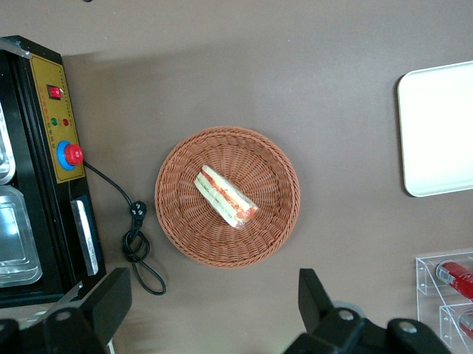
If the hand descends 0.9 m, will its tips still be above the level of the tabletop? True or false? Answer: false
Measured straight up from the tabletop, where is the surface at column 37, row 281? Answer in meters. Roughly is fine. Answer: Measured up from the tabletop, the surface at column 37, row 281 is at 0.13 m.
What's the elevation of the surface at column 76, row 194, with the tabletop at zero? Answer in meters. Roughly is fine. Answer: Measured up from the tabletop, the surface at column 76, row 194 is at 0.06 m.
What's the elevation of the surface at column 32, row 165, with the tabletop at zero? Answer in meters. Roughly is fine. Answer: Measured up from the tabletop, the surface at column 32, row 165 is at 0.15 m.
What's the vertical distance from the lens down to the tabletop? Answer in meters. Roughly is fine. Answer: The camera is 0.62 m above the tabletop.
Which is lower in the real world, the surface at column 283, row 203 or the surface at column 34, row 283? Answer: The one that's lower is the surface at column 283, row 203.
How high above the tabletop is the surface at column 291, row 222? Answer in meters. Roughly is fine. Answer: Measured up from the tabletop, the surface at column 291, row 222 is at 0.06 m.
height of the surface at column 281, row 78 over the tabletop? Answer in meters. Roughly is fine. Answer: The surface at column 281, row 78 is 0.00 m above the tabletop.
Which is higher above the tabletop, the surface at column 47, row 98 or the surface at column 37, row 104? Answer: Of the surface at column 47, row 98 and the surface at column 37, row 104, the surface at column 37, row 104 is higher.
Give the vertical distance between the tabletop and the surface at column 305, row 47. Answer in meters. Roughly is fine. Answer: Measured up from the tabletop, the surface at column 305, row 47 is at 0.00 m.
